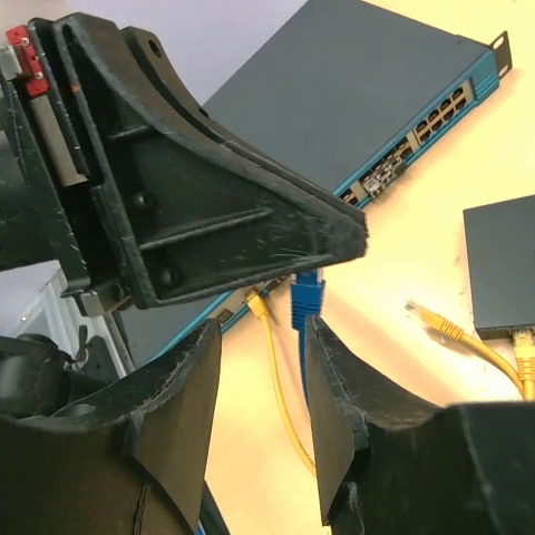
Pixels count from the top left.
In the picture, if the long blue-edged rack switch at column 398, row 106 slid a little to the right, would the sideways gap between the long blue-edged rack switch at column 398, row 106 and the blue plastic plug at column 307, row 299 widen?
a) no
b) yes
b) yes
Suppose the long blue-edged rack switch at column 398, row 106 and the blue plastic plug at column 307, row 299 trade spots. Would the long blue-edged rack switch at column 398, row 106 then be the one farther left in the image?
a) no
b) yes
b) yes
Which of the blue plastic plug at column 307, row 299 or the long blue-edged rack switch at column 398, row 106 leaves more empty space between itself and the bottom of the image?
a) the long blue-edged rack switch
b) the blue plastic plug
a) the long blue-edged rack switch
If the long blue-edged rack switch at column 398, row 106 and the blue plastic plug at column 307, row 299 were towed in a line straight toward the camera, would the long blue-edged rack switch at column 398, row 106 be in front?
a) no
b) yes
a) no
